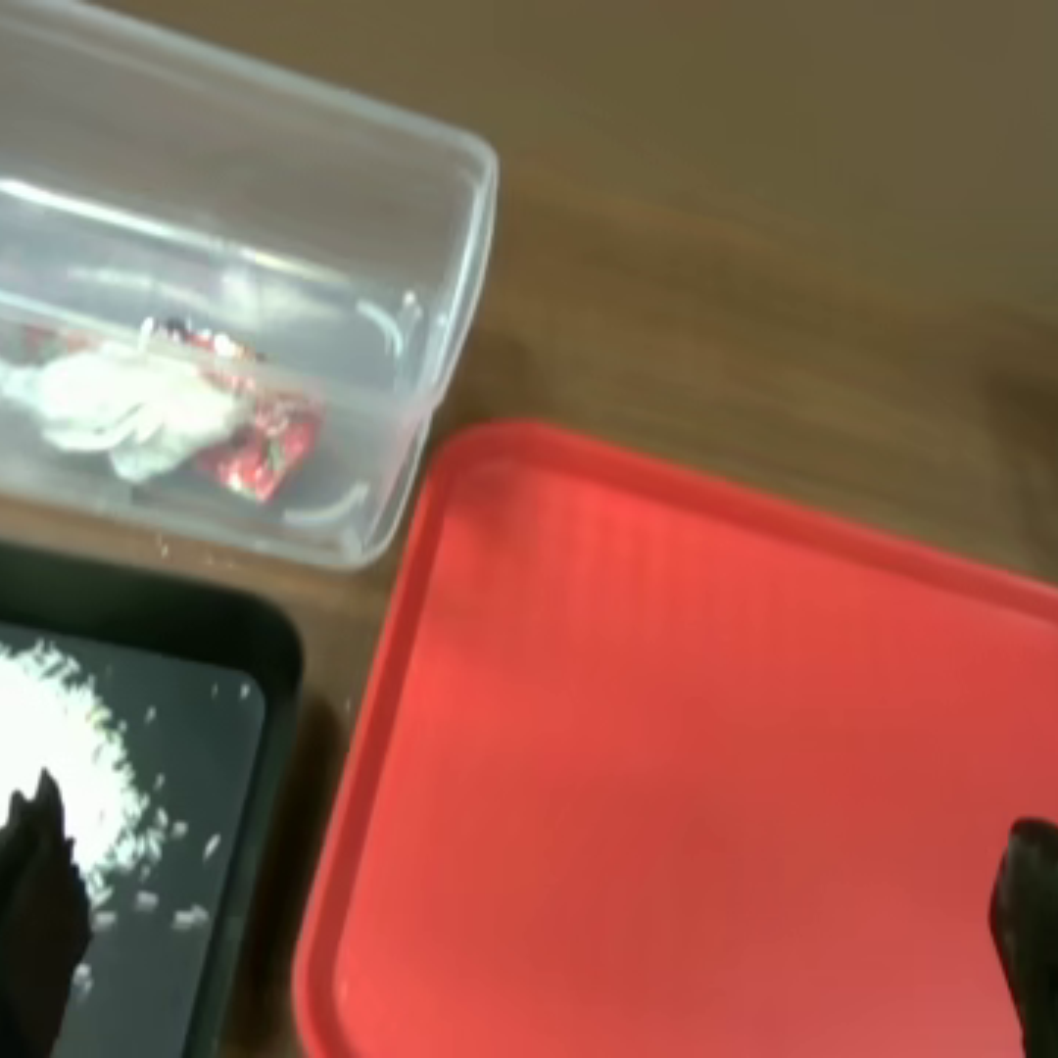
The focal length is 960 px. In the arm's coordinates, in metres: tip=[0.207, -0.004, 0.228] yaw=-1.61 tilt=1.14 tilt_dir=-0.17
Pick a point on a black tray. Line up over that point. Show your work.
Black tray: pixel (174, 636)
Spot straight below the gripper: below the picture
Gap right in the picture ≈ -0.069 m
Gap up in the picture ≈ 0.149 m
Picture right, in the arm's axes = (cos(yaw), sin(yaw)) = (cos(-1.61), sin(-1.61)) = (-0.039, -0.999)
Picture up, in the arm's axes = (-sin(yaw), cos(yaw)) = (0.999, -0.039)
Move = gap right × picture right + gap up × picture up = -0.069 × (-0.039, -0.999) + 0.149 × (0.999, -0.039) = (0.152, 0.063) m
Target = tip + move = (0.207, -0.004) + (0.152, 0.063) = (0.359, 0.059) m
Distance to move = √(0.152² + 0.063²) = 0.165 m
Lined up before moving (within 0.02 m)? 0.165 ≥ 0.02, so no
